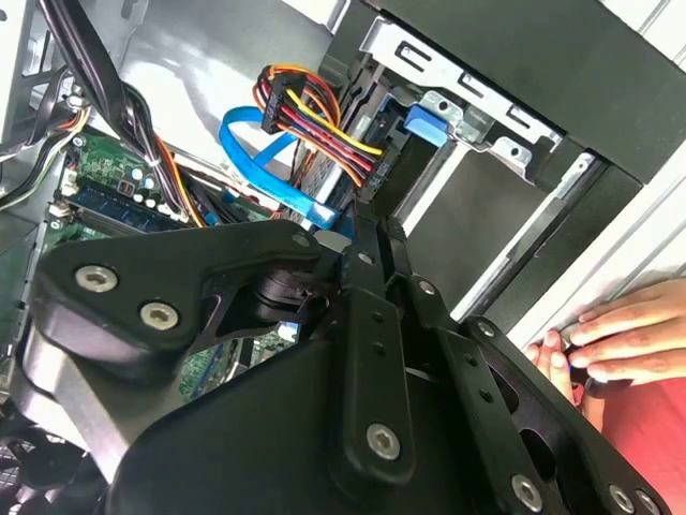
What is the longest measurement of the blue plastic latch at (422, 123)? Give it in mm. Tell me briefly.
I'd say 17 mm.

